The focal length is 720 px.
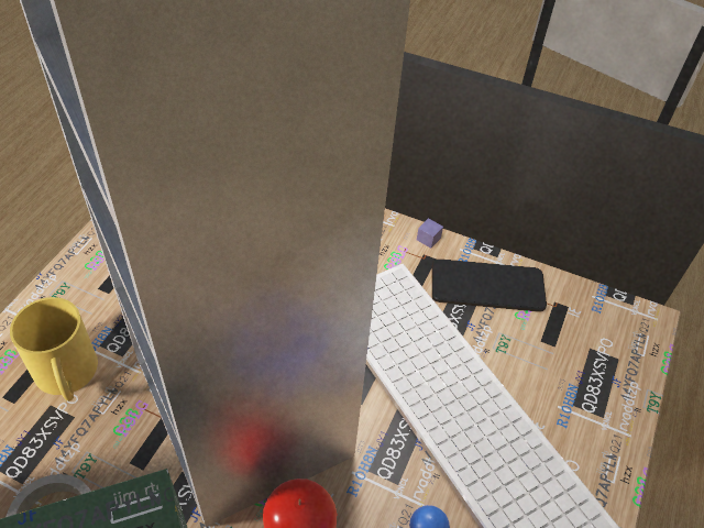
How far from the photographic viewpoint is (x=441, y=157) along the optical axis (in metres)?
1.186

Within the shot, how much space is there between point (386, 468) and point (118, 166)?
56.8 centimetres

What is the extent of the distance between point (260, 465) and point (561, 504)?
0.338 meters

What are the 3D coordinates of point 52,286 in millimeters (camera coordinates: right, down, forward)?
(-420, 32, 985)

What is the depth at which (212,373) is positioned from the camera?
22.58 inches

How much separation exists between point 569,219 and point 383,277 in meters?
0.354

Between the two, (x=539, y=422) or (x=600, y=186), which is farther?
(x=600, y=186)

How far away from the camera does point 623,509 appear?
82.7cm

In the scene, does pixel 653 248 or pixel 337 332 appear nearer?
pixel 337 332

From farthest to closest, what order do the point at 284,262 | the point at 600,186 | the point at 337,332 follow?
the point at 600,186 → the point at 337,332 → the point at 284,262

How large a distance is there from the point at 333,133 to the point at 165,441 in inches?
21.13

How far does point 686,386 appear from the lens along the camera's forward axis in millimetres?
2019

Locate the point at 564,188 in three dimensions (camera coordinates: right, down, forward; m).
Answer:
(0.326, -0.116, 1.129)

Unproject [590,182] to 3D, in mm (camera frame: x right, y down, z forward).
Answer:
(355, -123, 1101)

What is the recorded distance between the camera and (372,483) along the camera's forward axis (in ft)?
2.719

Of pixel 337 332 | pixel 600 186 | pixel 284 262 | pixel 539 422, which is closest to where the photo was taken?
pixel 284 262

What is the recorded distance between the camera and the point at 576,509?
80.6 cm

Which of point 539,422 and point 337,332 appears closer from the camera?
point 337,332

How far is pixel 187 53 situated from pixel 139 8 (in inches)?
1.41

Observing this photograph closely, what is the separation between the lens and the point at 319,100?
424 millimetres

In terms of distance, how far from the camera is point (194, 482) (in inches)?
27.30

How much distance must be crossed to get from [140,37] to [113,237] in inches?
12.31

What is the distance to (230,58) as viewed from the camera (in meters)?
0.372
